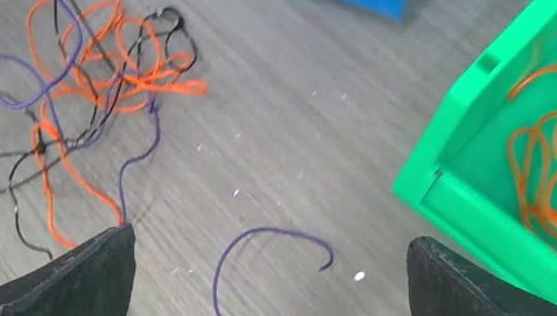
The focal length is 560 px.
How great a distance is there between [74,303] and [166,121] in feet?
0.75

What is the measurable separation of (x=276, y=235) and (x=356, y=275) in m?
0.05

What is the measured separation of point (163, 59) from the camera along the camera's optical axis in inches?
13.26

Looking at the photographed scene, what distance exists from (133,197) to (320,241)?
0.368ft

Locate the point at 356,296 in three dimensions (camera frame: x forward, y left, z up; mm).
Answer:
(281, -40, -70)

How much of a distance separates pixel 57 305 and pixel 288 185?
0.687 ft

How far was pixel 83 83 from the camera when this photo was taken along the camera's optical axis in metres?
0.35

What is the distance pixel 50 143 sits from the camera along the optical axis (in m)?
0.34

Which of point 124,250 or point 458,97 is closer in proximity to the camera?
point 124,250

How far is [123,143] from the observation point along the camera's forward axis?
331 millimetres

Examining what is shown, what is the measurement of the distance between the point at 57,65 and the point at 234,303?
0.619 ft

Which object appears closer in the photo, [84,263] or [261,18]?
[84,263]

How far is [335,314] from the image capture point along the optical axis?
28.2 cm

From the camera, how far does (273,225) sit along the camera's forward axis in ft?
0.98

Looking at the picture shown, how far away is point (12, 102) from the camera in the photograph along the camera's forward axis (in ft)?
1.17

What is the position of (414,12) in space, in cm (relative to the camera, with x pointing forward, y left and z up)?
(30.7, -7.4, 7.9)

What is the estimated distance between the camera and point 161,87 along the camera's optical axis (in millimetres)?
333

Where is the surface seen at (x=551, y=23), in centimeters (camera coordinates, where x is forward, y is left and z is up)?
(22.1, -10.8, 5.3)

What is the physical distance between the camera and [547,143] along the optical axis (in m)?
0.27

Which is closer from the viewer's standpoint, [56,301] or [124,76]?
[56,301]

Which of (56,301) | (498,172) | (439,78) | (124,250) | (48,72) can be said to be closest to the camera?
(56,301)

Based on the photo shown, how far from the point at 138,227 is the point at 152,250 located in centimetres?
1.6

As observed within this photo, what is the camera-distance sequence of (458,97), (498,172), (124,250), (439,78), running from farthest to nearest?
(439,78) > (498,172) > (458,97) > (124,250)
